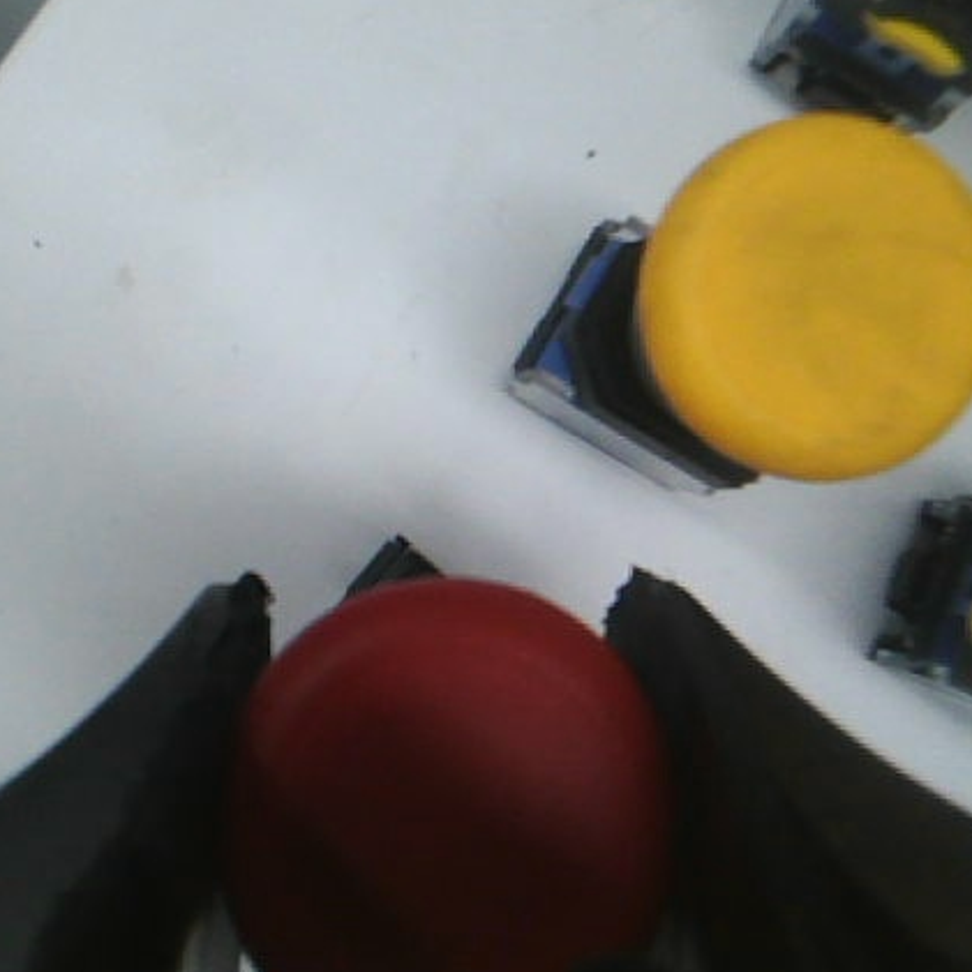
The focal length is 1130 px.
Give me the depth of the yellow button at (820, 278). The camera is 11.6 centimetres from the yellow button at (820, 278).
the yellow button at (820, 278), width 3.8 centimetres
